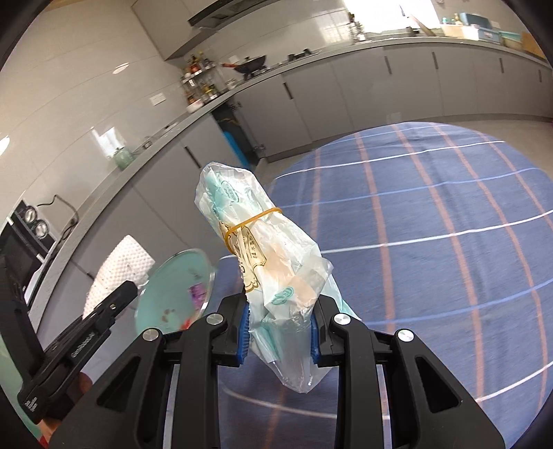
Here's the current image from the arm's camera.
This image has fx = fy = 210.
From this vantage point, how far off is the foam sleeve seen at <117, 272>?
It's roughly 160 mm from the lens.
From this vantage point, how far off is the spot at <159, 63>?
It's roughly 1369 mm from the lens.
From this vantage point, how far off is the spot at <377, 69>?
It's roughly 1114 mm from the lens.
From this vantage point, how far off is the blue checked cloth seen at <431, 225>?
It's roughly 209 mm from the lens.
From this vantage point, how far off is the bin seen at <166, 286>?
It's roughly 434 mm from the lens.
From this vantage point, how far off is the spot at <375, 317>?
It's roughly 176 mm from the lens.
